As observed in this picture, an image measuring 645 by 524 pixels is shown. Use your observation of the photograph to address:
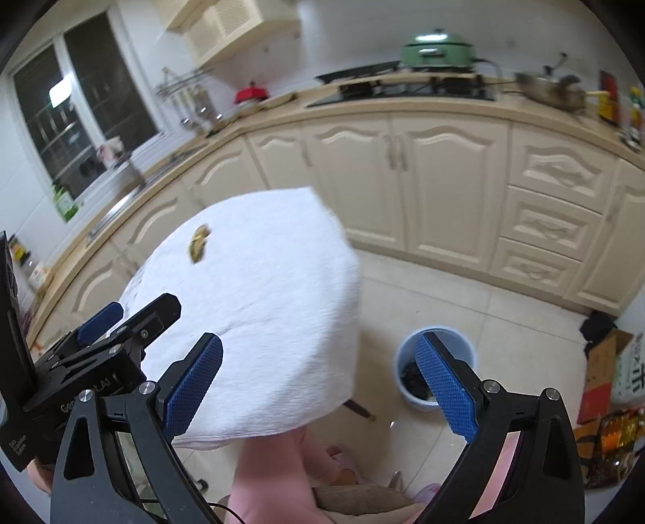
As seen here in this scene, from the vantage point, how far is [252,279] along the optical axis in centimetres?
36.2

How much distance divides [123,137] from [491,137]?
1949 millimetres

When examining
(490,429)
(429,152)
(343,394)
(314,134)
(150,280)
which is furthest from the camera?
(314,134)

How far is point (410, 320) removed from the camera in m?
0.981

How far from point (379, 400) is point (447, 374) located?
33.69 inches

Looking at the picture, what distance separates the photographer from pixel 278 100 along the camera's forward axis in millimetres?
1338

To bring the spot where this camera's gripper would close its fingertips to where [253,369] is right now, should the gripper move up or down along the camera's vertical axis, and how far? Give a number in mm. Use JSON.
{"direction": "down", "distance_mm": 80}

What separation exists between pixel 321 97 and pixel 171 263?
1.115 metres

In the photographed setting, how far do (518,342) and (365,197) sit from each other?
0.906m

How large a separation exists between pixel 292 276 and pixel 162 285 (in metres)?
0.302

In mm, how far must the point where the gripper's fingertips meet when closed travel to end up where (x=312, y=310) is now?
160

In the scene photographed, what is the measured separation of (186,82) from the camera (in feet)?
3.985

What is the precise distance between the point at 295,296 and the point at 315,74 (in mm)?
1502

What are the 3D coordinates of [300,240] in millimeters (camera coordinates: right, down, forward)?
(-25, -38, 383)

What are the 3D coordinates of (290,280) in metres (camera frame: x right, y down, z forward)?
(-0.036, 0.021, 0.334)

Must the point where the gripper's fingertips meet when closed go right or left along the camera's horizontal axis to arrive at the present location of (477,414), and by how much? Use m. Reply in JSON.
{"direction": "right", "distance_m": 0.051}

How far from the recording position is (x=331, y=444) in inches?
28.20

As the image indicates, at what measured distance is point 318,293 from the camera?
0.990 feet

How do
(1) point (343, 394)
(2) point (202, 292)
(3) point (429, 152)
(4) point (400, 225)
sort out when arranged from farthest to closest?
(4) point (400, 225) → (3) point (429, 152) → (2) point (202, 292) → (1) point (343, 394)

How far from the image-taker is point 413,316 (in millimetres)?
985

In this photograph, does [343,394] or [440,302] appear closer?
[343,394]

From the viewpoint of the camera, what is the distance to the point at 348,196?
1095 millimetres

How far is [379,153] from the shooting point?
83.2cm

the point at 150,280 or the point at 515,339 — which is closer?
the point at 150,280

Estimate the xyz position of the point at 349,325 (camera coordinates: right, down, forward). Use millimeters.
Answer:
(40, 75, 299)

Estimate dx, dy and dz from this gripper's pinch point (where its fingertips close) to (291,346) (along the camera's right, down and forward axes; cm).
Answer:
(-2.9, 5.3, 13.5)

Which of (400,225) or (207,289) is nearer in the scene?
(207,289)
